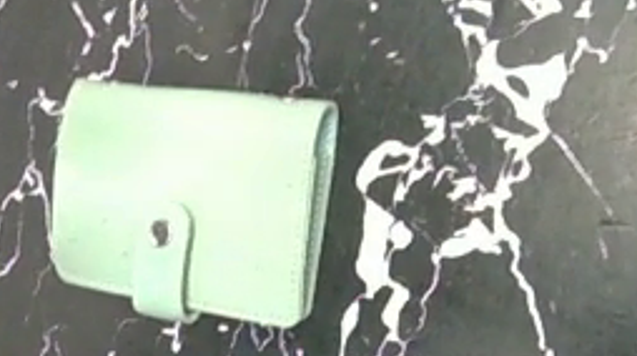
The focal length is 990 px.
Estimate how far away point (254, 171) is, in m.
0.330
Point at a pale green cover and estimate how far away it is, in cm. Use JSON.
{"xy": [221, 169], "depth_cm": 33.7}
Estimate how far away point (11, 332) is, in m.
0.407
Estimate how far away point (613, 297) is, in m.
0.294
